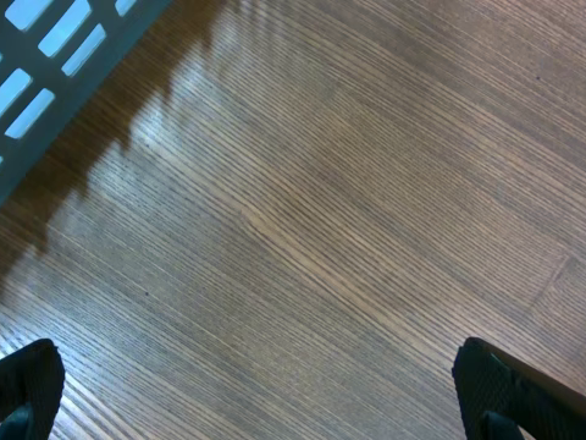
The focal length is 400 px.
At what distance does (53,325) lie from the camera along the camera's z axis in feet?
0.681

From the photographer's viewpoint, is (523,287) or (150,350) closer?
(150,350)

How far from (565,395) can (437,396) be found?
170mm

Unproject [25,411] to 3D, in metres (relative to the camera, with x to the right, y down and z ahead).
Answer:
(-0.056, 0.040, 0.078)

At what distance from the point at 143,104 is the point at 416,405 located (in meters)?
0.227

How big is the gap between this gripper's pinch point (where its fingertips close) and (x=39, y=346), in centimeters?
4.9

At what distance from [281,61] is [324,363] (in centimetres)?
17.2

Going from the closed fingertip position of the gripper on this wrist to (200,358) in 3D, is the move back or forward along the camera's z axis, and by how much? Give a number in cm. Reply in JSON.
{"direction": "forward", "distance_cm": 11.9}

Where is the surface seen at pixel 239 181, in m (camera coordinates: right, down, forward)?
(-0.030, -0.022, 0.223)

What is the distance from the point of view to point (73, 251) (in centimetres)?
21.1

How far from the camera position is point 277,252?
0.221 metres

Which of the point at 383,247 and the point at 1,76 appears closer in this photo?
the point at 1,76

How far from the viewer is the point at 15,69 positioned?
0.442 feet

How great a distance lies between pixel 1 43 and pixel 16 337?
159 mm

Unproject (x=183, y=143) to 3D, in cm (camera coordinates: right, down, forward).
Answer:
(-6.2, -4.3, 22.1)

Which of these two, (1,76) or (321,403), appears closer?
(1,76)

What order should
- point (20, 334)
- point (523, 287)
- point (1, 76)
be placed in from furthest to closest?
point (523, 287), point (20, 334), point (1, 76)

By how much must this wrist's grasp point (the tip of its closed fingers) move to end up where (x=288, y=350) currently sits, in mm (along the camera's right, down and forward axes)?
(6, 37, 123)

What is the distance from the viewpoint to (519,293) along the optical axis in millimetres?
231

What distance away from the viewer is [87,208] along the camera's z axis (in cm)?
21.4

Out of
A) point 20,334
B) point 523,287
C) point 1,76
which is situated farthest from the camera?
point 523,287

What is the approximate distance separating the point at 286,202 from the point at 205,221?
0.046 metres

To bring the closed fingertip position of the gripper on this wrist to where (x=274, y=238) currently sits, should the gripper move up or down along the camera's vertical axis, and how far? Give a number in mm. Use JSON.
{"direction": "up", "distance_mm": 23}

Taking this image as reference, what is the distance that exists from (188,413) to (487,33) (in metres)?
0.277

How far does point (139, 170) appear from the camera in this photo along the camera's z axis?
0.218 m

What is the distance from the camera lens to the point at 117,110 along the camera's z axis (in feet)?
0.720

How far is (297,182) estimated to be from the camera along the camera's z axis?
22.5cm
